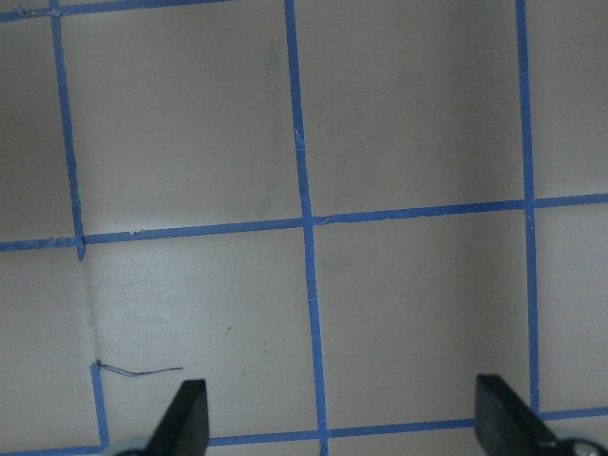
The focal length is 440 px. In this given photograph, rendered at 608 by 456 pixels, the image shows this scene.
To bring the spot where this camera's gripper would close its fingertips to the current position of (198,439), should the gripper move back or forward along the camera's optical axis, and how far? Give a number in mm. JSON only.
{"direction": "back", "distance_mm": 27}

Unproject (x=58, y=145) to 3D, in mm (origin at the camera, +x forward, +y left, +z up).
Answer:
(468, 262, 87)

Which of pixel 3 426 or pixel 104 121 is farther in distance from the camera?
pixel 3 426

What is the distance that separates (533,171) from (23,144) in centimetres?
54.3

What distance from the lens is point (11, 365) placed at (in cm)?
49.1

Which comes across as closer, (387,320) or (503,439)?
(503,439)

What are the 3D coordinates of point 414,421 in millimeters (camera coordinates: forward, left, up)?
(496, -122, -217)

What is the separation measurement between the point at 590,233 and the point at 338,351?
0.30 metres

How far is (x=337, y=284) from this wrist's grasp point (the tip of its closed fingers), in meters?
0.32

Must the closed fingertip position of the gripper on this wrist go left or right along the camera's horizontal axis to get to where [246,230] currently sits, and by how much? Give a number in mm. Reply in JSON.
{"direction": "left", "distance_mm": 76}

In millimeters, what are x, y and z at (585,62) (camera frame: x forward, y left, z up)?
(457, -291, 173)

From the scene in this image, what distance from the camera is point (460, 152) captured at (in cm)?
46.7

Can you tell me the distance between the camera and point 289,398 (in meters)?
0.49

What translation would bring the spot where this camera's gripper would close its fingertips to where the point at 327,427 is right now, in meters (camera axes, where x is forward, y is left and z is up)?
(0.337, -0.012, -0.167)

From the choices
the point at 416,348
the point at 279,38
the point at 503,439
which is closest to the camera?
the point at 503,439

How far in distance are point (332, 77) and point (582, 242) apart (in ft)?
1.05

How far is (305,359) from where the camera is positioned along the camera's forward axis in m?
0.49

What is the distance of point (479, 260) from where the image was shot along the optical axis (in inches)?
18.82

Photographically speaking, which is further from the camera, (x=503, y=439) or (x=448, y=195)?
(x=448, y=195)

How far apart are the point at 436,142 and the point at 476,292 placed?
167 millimetres

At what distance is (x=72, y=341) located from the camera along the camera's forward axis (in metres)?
0.49

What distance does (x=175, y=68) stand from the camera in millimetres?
459

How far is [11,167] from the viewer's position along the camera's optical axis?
1.542 feet

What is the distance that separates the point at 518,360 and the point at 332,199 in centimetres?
27.2

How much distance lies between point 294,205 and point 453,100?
7.88 inches

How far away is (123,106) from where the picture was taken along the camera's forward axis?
1.520 feet

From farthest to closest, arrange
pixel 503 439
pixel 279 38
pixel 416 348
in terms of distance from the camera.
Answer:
pixel 416 348 → pixel 279 38 → pixel 503 439
